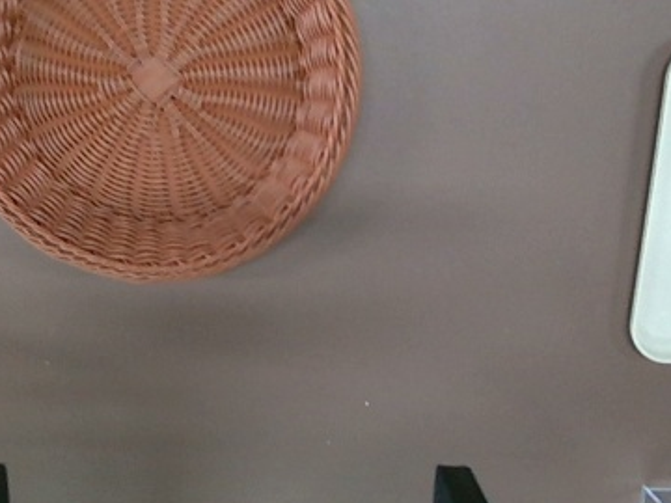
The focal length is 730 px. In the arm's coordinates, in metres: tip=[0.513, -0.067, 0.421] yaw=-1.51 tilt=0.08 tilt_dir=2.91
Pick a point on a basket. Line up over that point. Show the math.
Basket: at (150, 62)
Spot straight below the gripper: (272, 191)
Error right in the image ≈ -0.089 m
Error up in the image ≈ 0.096 m
Image right, in the arm's axes = (cos(yaw), sin(yaw)) = (cos(-1.51), sin(-1.51)) = (0.061, -0.998)
Image up, in the arm's axes = (-sin(yaw), cos(yaw)) = (0.998, 0.061)
Move = error right × image right + error up × image up = -0.089 × (0.061, -0.998) + 0.096 × (0.998, 0.061) = (0.090, 0.095) m
Target = tip + move = (0.513, -0.067) + (0.090, 0.095) = (0.603, 0.028) m
Distance to move = √(0.090² + 0.095²) = 0.131 m
Lined up before the move (within 0.02 m)? 0.131 ≥ 0.02, so no
